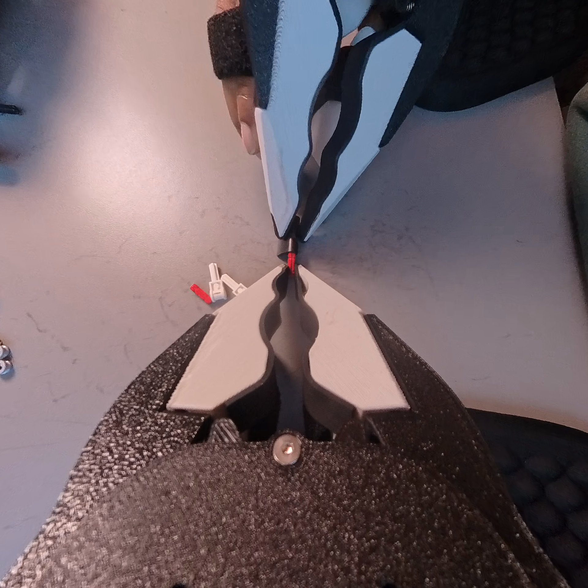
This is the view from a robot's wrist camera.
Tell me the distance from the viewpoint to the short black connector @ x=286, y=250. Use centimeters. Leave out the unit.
15.3
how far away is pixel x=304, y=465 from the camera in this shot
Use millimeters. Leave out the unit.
50
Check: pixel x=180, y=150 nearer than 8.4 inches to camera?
yes
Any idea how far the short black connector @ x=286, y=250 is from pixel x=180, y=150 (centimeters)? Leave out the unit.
10.2
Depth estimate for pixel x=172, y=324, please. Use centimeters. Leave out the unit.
14.5
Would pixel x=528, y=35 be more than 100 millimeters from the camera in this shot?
yes
